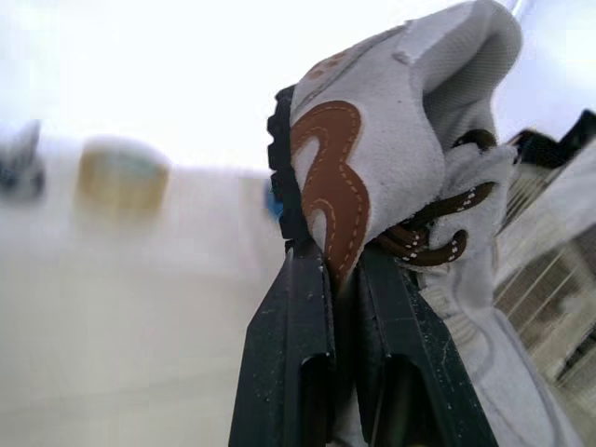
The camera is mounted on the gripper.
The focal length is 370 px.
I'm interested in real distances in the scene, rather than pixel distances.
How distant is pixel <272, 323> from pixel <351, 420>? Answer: Roughly 2.5 centimeters.
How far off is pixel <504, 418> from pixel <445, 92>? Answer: Roughly 9.1 centimeters.
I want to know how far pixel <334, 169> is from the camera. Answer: Roughly 8.0 centimeters.
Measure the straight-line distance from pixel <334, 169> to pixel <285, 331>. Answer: Roughly 3.7 centimeters.
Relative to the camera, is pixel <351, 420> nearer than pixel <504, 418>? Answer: Yes.
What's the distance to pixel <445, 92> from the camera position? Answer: Roughly 9.7 centimeters.
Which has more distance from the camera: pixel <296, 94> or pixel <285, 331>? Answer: Pixel <296, 94>.
